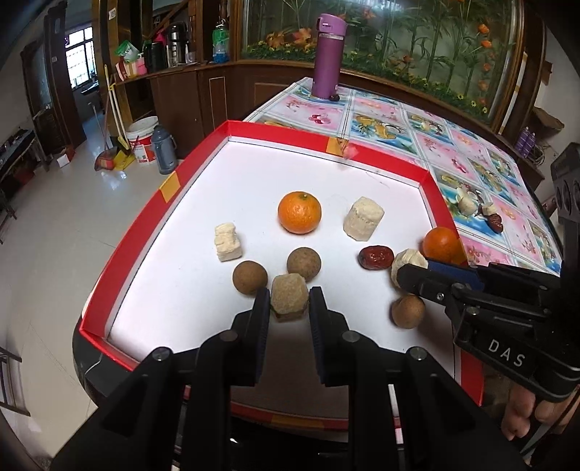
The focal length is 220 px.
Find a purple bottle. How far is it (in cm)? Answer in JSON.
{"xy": [328, 54], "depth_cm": 36.3}
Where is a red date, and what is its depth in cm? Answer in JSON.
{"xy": [375, 257], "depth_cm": 14.9}
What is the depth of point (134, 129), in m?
1.325
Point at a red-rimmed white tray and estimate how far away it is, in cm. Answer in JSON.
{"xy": [170, 187], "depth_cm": 16.6}
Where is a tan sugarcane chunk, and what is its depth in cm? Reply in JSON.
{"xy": [289, 298], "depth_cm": 11.4}
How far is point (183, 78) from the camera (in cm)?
100.0
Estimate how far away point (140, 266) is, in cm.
14.0
